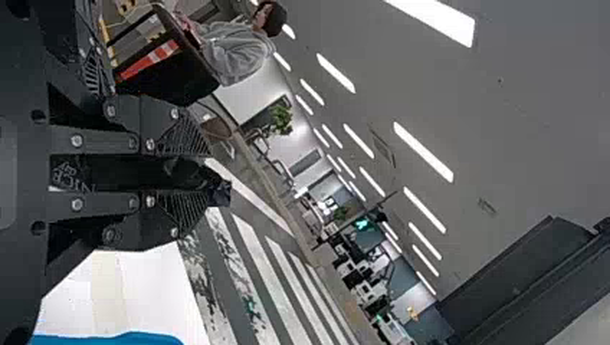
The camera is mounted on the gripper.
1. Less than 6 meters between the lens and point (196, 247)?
yes
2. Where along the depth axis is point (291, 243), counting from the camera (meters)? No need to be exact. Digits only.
6.14
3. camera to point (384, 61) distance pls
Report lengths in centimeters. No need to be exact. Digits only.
393
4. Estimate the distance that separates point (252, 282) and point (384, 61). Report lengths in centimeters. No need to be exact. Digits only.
303
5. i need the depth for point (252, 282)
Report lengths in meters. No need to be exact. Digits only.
3.00
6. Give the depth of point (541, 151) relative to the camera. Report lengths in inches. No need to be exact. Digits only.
100
